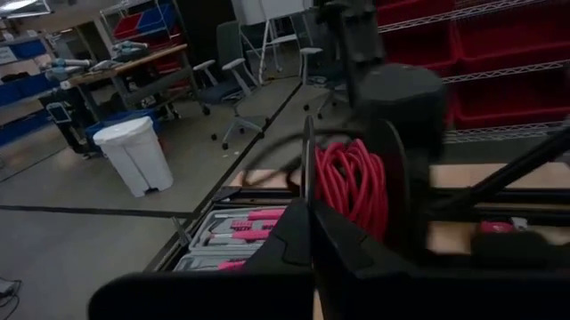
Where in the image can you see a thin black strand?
(278, 141)

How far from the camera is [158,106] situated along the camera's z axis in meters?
3.643

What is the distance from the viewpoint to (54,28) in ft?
16.499

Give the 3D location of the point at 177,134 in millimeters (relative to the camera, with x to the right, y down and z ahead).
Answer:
(-1441, -368, 3799)

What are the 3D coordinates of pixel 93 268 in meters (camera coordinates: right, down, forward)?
(-1.268, 0.691, 1.868)

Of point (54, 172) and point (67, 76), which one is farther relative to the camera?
point (54, 172)

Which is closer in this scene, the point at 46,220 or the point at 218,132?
the point at 46,220

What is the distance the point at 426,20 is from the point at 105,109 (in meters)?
3.484

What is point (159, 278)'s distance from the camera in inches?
1.39

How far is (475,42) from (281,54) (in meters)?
4.153

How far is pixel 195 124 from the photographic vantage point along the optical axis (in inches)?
156.14

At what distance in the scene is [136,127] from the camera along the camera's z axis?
2285mm

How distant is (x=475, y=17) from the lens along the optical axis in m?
1.523

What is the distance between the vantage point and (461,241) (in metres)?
0.463

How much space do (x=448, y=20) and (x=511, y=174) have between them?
138.7cm

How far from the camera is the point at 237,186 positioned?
2.470ft

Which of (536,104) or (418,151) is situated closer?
(418,151)

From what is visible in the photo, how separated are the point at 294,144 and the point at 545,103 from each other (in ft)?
5.809
